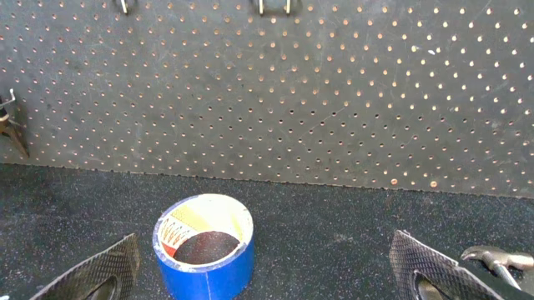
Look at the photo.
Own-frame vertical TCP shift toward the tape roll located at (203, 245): down
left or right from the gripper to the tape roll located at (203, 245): left
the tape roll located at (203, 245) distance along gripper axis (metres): 0.133
